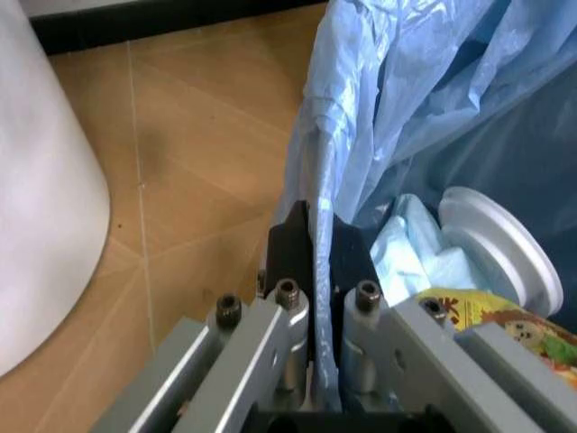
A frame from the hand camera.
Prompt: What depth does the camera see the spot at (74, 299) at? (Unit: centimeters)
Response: 39 centimeters

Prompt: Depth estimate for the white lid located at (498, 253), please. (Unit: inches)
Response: 8 inches

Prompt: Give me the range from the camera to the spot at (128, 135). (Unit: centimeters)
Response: 53 centimeters

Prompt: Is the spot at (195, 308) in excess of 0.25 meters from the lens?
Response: yes

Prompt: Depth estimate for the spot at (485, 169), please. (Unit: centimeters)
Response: 21 centimeters

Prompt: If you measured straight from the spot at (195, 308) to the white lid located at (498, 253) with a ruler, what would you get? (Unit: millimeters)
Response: 356 millimeters

